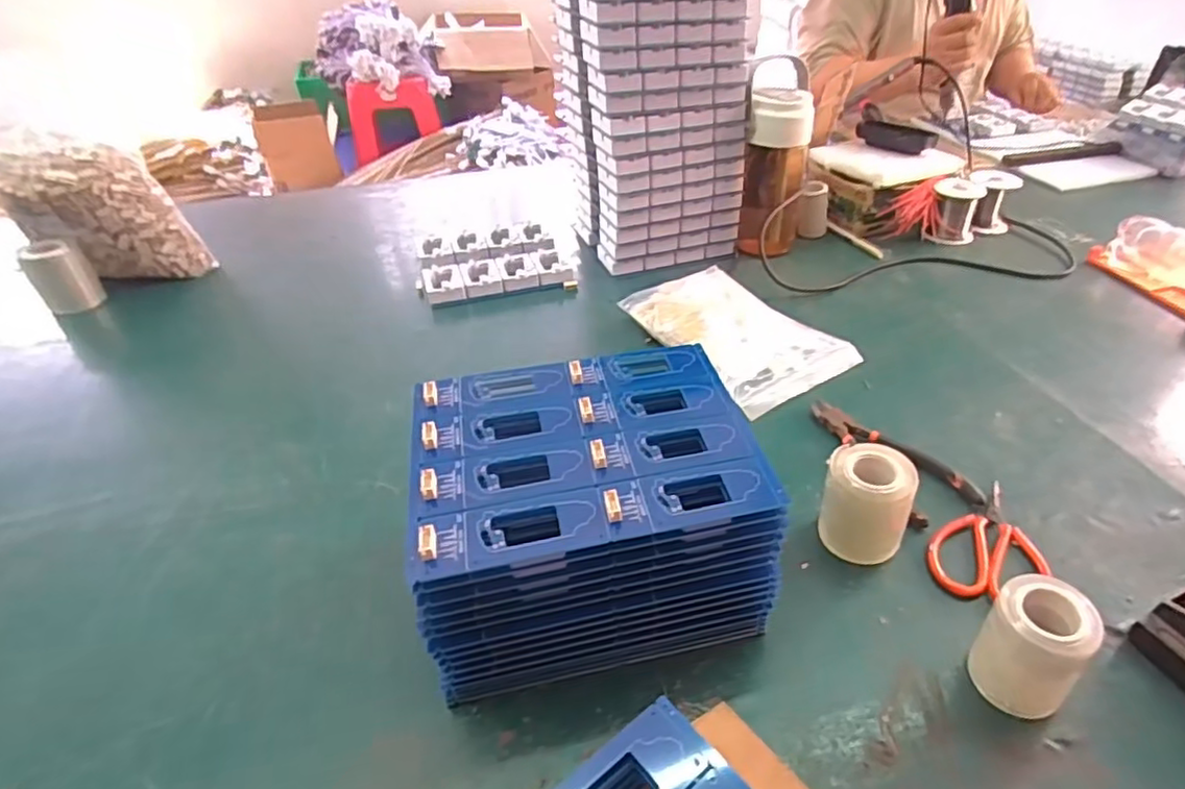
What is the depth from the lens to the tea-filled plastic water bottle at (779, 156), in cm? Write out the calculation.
Opposite edges: (783, 55), (770, 255)
Real size across the line of sight ≈ 24.1 cm
Size in pixels = √((783 - 770)² + (255 - 55)²) = 200 px
Focal length ≈ 670 px
Distance = focal length · real size / size in pixels = 670 · 24.1 / 200 = 80.7 cm
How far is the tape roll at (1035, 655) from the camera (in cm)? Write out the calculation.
Opposite edges: (1070, 585), (995, 707)
Real size across the line of sight ≈ 8.1 cm
Size in pixels = √((1070 - 995)² + (707 - 585)²) = 143 px
Distance = focal length · real size / size in pixels = 670 · 8.1 / 143 = 38.0 cm
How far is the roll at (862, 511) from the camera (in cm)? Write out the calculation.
Opposite edges: (866, 442), (866, 566)
Real size across the line of sight ≈ 8.6 cm
Size in pixels = 566 - 442 = 124 px
Distance = focal length · real size / size in pixels = 670 · 8.6 / 124 = 46.5 cm
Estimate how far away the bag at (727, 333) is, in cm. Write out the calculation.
Opposite edges: (617, 304), (862, 361)
Real size across the line of sight ≈ 25.4 cm
Size in pixels = √((862 - 617)² + (361 - 304)²) = 252 px
Distance = focal length · real size / size in pixels = 670 · 25.4 / 252 = 67.5 cm
